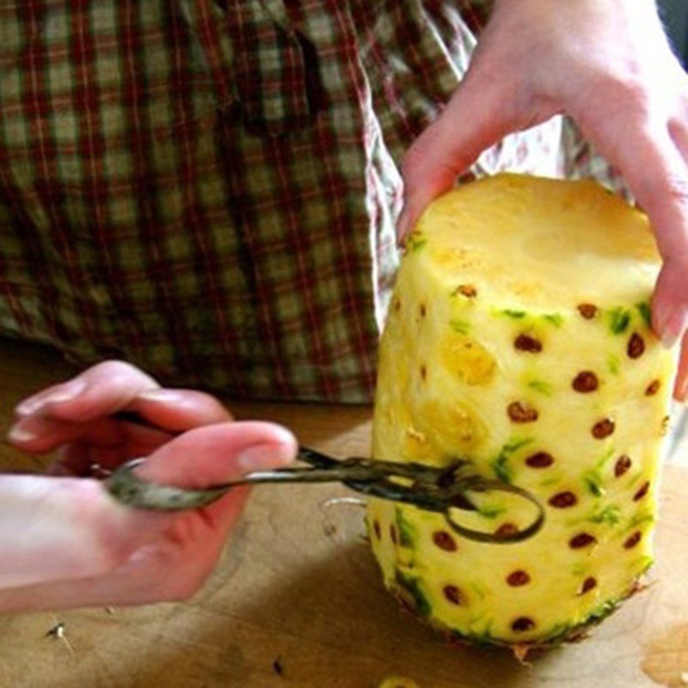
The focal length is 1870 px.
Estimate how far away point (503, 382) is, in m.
0.642
